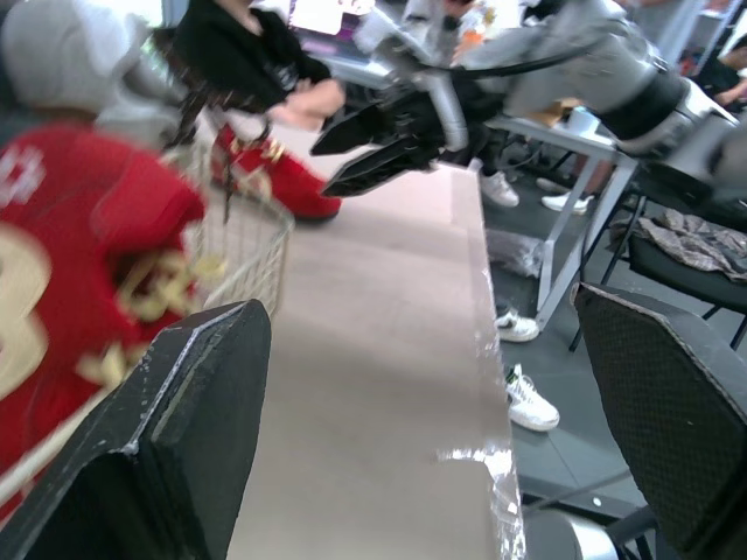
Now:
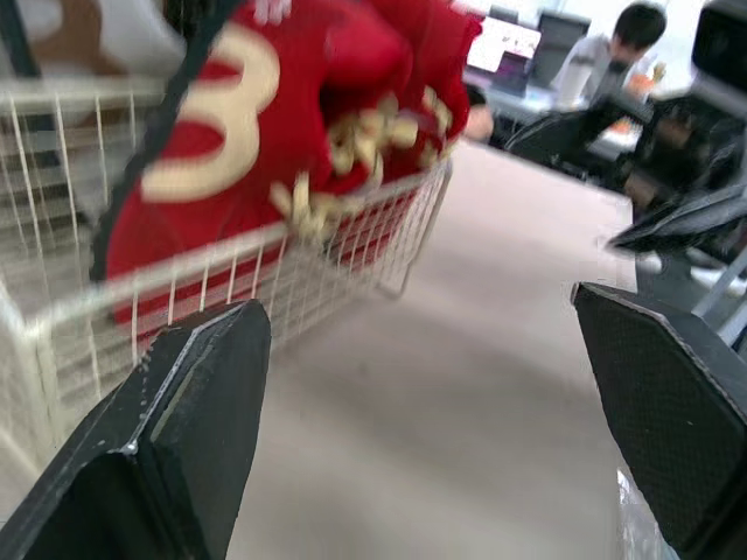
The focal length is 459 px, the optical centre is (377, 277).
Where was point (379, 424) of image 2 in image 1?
[274, 516]
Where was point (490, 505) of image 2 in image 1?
out of view
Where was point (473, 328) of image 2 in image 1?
[352, 373]
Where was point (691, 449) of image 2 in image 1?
on the gripper
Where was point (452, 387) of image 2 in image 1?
[338, 450]
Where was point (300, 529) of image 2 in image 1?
out of view
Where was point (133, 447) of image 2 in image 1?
on the gripper
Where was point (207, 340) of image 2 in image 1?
on the gripper
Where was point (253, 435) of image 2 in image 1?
on the gripper
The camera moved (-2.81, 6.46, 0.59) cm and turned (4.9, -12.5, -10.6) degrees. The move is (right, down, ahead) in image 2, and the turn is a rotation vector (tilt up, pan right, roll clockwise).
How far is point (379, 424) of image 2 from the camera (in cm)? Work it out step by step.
In image 1: (274, 516)
Lens distortion: small
Without the rotation = (274, 516) rotated by (-4.9, 12.5, 10.6) degrees = (327, 544)
Parallax in y = 544 − 424 = 120 px
Pixels from centre = 544 − 277 = 267 px
Depth = (focal length × move down − pixels from centre × move ahead) ÷ parallax = (459 × 6.46 − 267 × 0.59) ÷ 120 = (2965.14 − 157.53) ÷ 120 = 2807.61 ÷ 120 = 23.4 cm
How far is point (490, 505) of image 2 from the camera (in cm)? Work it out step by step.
In image 1: out of view, so can't triangulate
Depth by eye ≈ 20.3 cm
